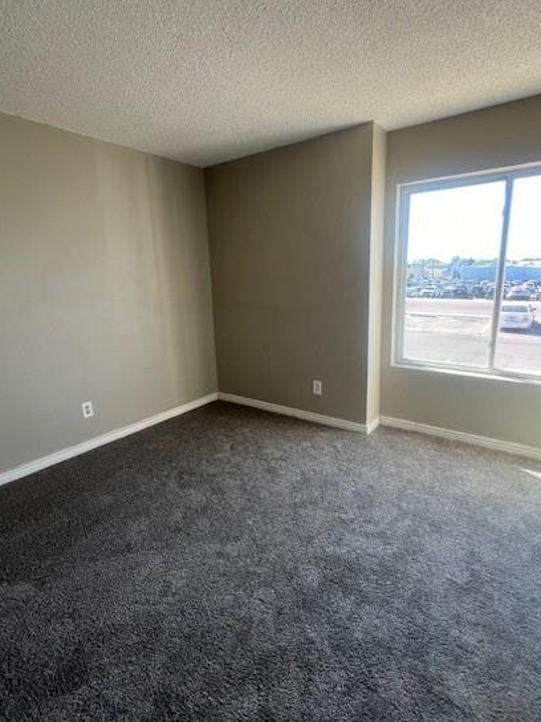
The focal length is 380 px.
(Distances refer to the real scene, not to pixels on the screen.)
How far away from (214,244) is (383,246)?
173 centimetres

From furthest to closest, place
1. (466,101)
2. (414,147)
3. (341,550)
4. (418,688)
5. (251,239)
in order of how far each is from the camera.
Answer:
(251,239)
(414,147)
(466,101)
(341,550)
(418,688)

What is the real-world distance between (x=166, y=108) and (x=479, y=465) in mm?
3177

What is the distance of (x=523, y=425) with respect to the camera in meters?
2.69

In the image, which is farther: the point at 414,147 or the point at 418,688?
the point at 414,147

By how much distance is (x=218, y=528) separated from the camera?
209cm

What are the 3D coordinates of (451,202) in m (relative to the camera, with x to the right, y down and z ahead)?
(1.38, -1.21, 2.82)

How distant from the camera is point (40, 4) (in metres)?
1.48

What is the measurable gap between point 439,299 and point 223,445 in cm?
211

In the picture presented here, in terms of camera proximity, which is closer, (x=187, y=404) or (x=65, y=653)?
(x=65, y=653)

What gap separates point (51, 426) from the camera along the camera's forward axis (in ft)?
9.41

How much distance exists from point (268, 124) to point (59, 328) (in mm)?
2148

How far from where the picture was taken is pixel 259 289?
3.61 metres

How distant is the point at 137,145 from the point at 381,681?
3.67 metres

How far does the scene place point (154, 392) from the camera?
3605 mm

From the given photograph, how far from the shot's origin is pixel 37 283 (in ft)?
8.89

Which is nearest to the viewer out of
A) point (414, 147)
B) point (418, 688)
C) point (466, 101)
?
point (418, 688)

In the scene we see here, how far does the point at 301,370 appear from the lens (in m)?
3.48

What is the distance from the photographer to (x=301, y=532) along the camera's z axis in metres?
2.02

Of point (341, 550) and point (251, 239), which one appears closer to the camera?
point (341, 550)

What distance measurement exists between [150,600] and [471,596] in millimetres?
1369

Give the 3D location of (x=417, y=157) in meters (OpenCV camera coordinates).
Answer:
(1.11, -1.55, 2.80)

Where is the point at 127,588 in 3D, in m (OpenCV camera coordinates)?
(-0.64, 1.02, 1.72)
